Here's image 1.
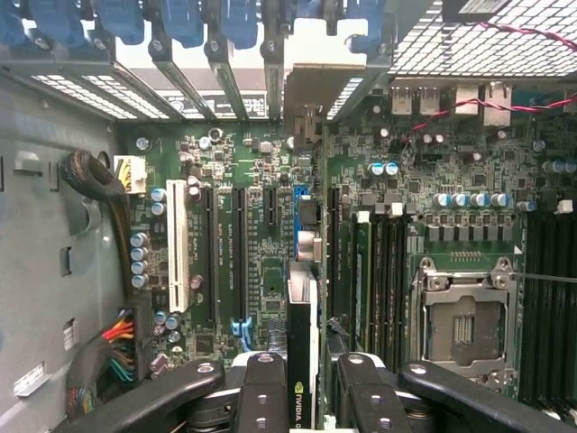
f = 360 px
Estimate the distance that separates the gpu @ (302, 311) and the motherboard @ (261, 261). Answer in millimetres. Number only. 124
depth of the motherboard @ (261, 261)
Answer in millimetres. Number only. 243
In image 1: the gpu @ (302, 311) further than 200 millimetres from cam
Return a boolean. false
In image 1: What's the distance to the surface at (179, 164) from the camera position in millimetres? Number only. 237
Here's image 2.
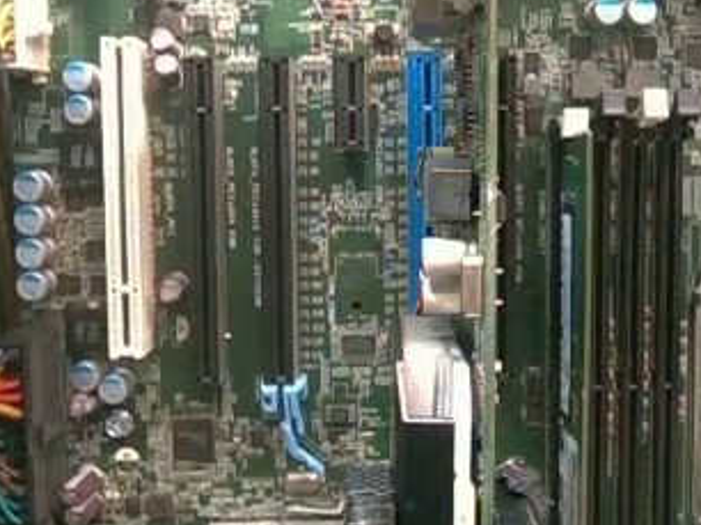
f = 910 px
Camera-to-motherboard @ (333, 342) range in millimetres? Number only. 259
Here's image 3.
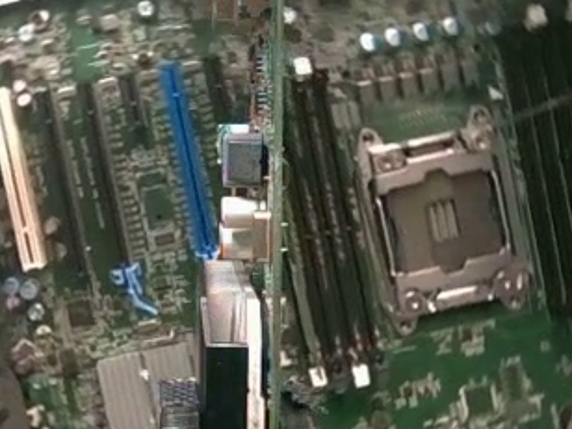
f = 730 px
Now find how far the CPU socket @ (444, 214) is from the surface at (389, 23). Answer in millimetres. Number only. 97
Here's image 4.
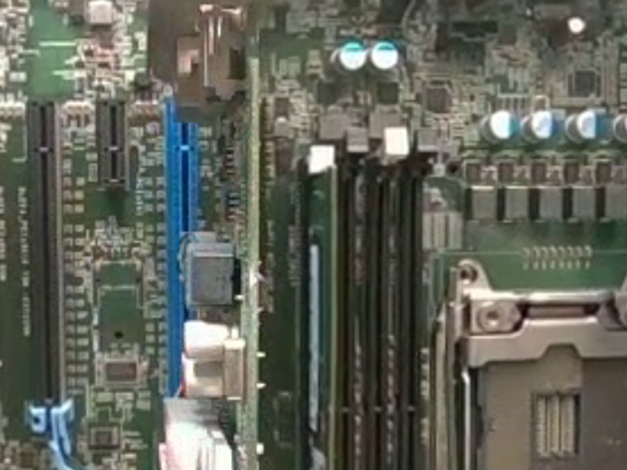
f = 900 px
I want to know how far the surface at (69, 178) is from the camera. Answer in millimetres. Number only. 262
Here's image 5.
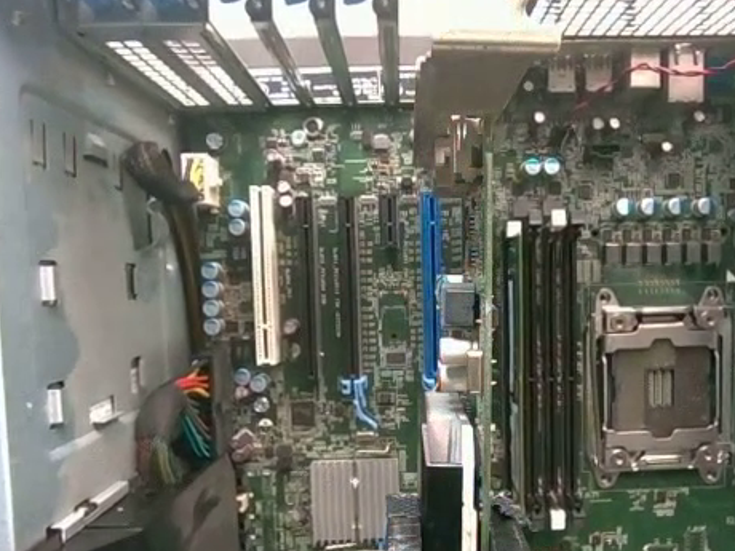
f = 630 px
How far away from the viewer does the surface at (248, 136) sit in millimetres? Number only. 321
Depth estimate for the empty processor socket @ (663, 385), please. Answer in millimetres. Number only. 306
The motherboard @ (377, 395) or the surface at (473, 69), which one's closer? surface at (473, 69)
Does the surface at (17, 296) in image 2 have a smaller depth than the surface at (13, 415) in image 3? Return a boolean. true
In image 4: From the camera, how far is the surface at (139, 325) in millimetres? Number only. 266
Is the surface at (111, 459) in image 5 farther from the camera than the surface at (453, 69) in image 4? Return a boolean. false
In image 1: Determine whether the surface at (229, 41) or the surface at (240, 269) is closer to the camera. surface at (229, 41)
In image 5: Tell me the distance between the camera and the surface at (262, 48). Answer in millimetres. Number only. 240
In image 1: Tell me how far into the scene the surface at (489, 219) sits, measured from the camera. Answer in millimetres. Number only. 245
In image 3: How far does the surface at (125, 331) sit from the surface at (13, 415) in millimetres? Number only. 66
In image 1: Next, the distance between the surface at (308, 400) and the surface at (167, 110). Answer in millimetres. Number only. 170
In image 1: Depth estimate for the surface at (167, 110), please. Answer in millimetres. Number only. 205
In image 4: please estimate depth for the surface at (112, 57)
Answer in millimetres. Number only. 265
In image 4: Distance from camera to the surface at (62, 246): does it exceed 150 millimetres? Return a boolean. true
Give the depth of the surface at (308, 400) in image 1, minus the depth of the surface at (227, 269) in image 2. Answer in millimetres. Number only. -139
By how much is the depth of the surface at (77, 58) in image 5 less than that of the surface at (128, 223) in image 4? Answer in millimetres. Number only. 37
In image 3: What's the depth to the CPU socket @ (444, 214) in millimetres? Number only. 368
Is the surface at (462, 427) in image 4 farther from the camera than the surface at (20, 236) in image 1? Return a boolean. true
